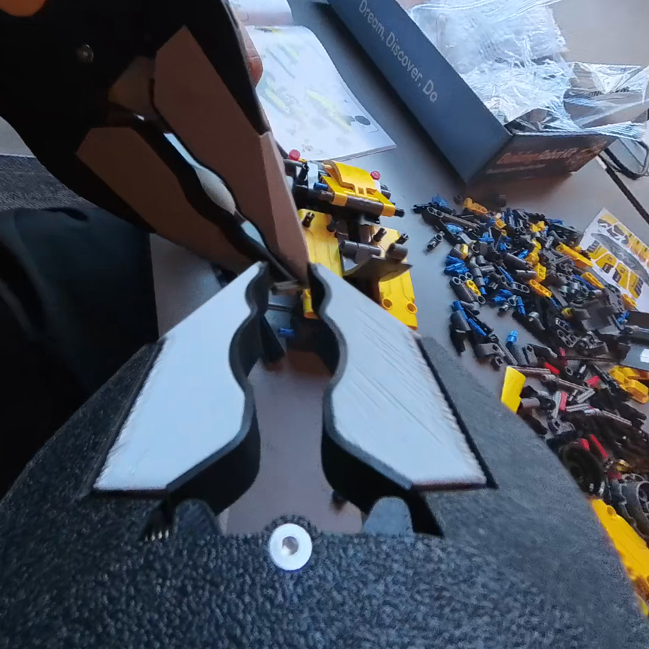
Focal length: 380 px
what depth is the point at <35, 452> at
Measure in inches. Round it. About 8 inches.
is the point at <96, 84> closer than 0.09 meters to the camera No.
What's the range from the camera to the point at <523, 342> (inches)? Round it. About 12 inches.
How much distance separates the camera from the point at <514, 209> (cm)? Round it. About 38 centimeters.
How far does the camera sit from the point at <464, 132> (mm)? About 347 millimeters.
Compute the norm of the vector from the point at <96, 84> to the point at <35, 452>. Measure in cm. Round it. About 19 centimeters.
